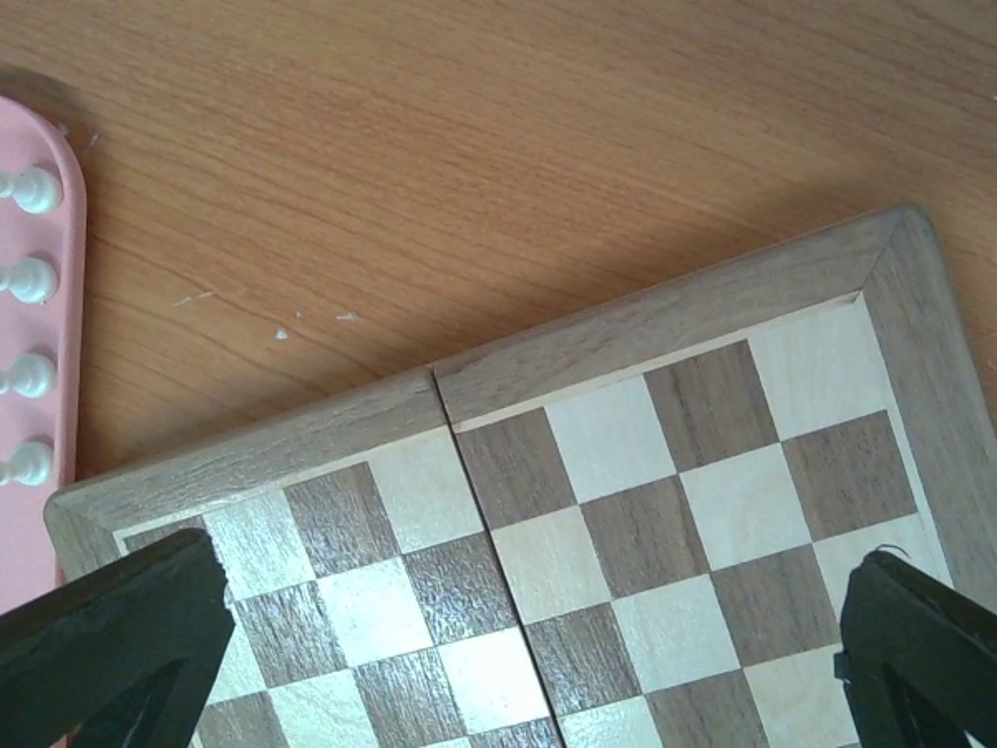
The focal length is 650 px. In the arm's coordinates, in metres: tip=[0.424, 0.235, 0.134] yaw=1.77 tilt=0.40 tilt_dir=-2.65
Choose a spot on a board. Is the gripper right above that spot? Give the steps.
Board: pixel (588, 531)
Where the gripper would land: (579, 443)
Error right in the picture ≈ 0.003 m
Error up in the picture ≈ -0.026 m
Picture right, in the arm's axes = (cos(yaw), sin(yaw)) = (cos(1.77), sin(1.77)) = (-0.198, 0.980)
Picture up, in the arm's axes = (-sin(yaw), cos(yaw)) = (-0.980, -0.198)
Move = error right * picture right + error up * picture up = 0.003 * (-0.198, 0.980) + (-0.026) * (-0.980, -0.198) = (0.025, 0.008) m
Goal = tip + move = (0.424, 0.235) + (0.025, 0.008) = (0.449, 0.243) m
Length of the move = sqrt(0.025^2 + 0.008^2) = 0.026 m
Lined up (within 0.02 m)? 0.026 >= 0.02, so no
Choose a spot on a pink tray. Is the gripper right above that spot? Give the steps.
Pink tray: pixel (45, 329)
Where the gripper would land: (579, 443)
Error right in the picture ≈ -0.193 m
Error up in the picture ≈ 0.030 m
Picture right, in the arm's axes = (cos(yaw), sin(yaw)) = (cos(1.77), sin(1.77)) = (-0.198, 0.980)
Picture up, in the arm's axes = (-sin(yaw), cos(yaw)) = (-0.980, -0.198)
Move = error right * picture right + error up * picture up = -0.193 * (-0.198, 0.980) + 0.030 * (-0.980, -0.198) = (0.009, -0.195) m
Goal = tip + move = (0.424, 0.235) + (0.009, -0.195) = (0.433, 0.040) m
Length of the move = sqrt(0.009^2 + (-0.195)^2) = 0.195 m
Lined up (within 0.02 m)? 0.195 >= 0.02, so no
